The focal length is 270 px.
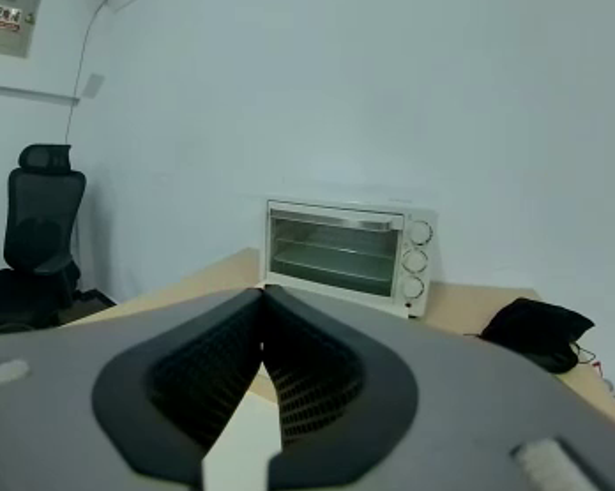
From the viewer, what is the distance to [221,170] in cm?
100.6

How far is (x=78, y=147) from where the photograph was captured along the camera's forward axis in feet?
4.254

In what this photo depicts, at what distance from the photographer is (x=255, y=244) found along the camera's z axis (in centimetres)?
103.6

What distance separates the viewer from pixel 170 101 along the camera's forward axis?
1012 mm

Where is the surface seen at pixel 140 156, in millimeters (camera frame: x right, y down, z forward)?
(-870, -423, 1169)

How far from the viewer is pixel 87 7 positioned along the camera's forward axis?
2.980ft

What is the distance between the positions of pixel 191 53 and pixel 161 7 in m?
0.438

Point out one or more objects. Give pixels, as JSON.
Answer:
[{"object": "notebook", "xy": [237, 461]}]

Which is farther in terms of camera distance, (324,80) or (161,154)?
(161,154)

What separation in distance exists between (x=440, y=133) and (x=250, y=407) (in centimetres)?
80.1

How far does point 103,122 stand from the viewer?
124.8cm

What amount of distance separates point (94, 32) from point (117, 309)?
5.936 feet

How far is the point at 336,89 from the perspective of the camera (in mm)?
768

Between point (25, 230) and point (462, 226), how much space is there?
6.372 ft

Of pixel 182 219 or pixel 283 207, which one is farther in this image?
pixel 182 219

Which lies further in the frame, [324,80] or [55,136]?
[55,136]

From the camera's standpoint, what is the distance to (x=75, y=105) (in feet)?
3.799

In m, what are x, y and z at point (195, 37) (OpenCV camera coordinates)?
(-0.494, -0.906, 0.878)
